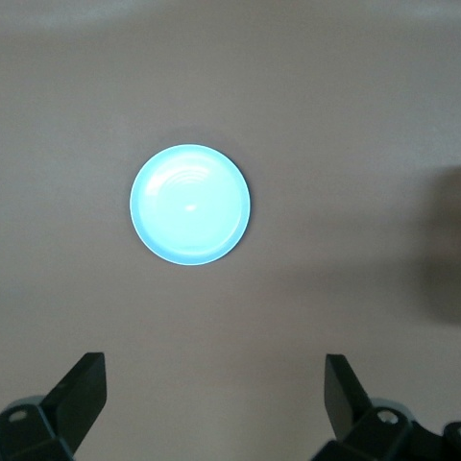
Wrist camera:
1. The light blue plate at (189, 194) on the left side of the tool? (Y/N)
Y
2. Tell me whether the light blue plate is above or below the gripper axis in the wrist view, and how far. Measure in inches.
3.5 up
3. Estimate how much forward motion is left before the fingertips draw level with the light blue plate. Measure in inches.
16.8
